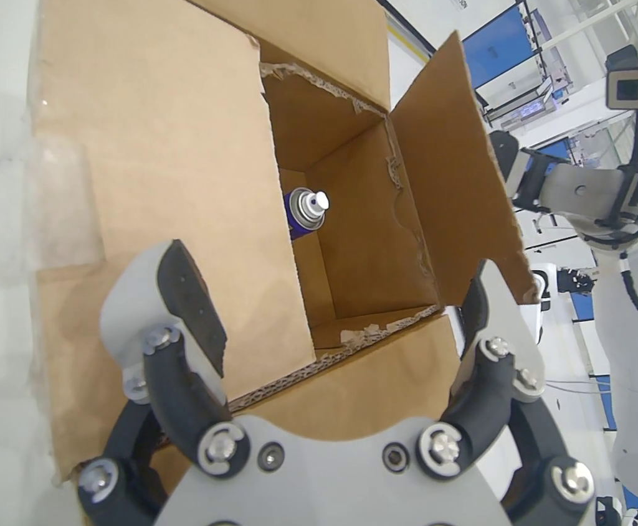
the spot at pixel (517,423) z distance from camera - 3.0 inches
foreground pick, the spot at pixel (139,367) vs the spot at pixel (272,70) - the spot at pixel (139,367)
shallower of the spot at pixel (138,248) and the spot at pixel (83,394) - the spot at pixel (83,394)
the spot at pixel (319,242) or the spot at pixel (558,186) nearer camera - the spot at pixel (558,186)
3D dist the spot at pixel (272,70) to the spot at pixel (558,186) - 9.9 inches
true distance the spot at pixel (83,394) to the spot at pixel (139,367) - 1.6 inches
